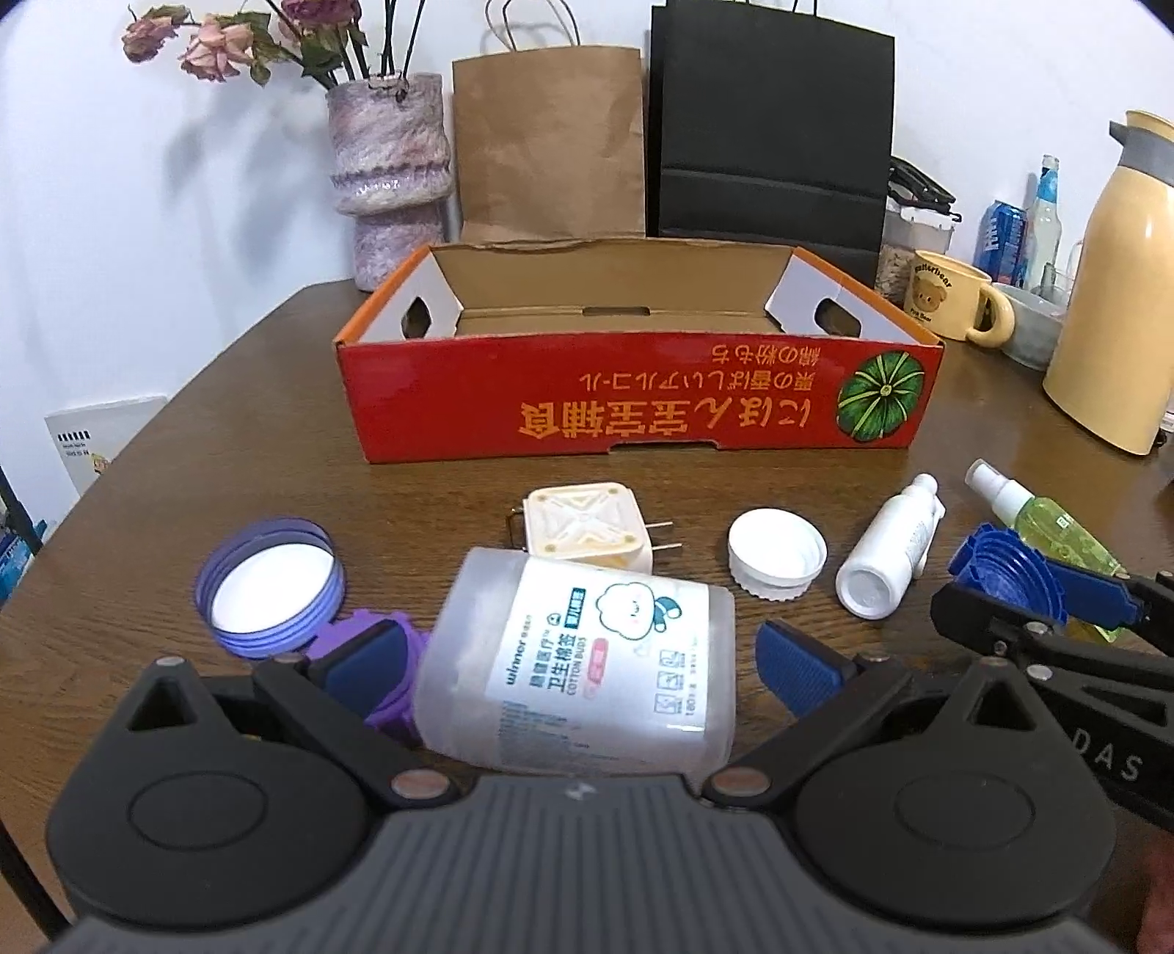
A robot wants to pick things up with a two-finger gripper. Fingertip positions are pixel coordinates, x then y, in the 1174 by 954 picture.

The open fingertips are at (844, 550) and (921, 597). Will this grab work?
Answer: No

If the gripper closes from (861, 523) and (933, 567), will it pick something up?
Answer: Yes

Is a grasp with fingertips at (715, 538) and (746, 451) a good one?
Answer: No

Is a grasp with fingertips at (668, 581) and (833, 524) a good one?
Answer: Yes

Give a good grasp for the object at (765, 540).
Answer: [[741, 504], [779, 641]]

